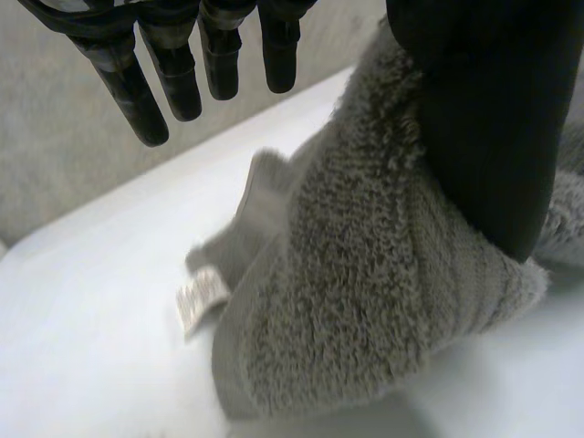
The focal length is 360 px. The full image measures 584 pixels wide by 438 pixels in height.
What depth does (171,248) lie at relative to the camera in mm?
356

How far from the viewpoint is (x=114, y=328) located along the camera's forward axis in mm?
281

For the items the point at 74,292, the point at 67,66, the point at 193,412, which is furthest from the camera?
the point at 67,66

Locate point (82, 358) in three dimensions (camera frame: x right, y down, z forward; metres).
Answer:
(-0.158, 0.102, 0.267)

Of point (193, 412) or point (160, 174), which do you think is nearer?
point (193, 412)

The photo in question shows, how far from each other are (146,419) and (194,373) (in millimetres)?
33

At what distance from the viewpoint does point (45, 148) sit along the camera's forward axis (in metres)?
0.604

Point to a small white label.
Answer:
[198,300]

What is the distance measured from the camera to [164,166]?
2.132 feet

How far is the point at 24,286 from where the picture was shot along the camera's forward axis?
443mm

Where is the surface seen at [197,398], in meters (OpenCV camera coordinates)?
(-0.052, 0.096, 0.194)

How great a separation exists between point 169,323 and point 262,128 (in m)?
0.420

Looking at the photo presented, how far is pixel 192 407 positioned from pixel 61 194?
596mm

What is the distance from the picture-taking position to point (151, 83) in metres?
0.622

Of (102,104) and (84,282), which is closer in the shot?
(84,282)

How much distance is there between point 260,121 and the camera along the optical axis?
0.649m

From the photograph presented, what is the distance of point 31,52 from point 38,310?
0.424 metres

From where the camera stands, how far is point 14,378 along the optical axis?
28.4cm
